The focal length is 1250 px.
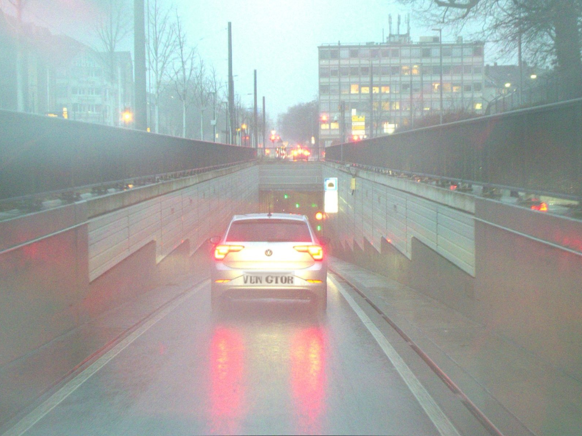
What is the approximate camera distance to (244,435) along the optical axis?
16904 mm

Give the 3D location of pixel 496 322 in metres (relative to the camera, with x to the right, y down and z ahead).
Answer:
(2.46, 1.24, 14.89)

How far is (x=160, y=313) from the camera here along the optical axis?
56.3 feet

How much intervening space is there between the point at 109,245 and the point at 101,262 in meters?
0.66

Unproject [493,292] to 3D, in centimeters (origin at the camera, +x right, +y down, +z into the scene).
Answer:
(245, 89, 1510)

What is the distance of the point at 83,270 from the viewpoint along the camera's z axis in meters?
14.5

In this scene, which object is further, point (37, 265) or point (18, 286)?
point (37, 265)

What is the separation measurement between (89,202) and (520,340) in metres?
5.79

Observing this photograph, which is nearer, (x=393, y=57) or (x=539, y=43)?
(x=539, y=43)

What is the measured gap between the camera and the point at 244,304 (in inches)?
676

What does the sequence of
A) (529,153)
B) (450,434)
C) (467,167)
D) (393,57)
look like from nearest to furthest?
(450,434) → (529,153) → (467,167) → (393,57)

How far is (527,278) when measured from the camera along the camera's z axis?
12651 millimetres

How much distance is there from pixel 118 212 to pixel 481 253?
205 inches

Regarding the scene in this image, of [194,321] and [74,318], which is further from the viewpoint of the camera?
[194,321]

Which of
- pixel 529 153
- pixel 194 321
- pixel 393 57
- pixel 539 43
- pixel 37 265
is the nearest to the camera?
pixel 37 265

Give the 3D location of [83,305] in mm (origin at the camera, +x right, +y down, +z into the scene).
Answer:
(-2429, 1015, 14581)

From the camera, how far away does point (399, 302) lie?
5911 cm

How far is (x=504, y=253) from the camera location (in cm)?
1407

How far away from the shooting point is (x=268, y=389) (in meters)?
17.0

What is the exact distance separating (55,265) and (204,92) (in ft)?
121

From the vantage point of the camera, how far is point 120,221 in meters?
18.0

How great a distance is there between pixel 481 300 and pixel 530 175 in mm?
2662

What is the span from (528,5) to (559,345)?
35745 mm
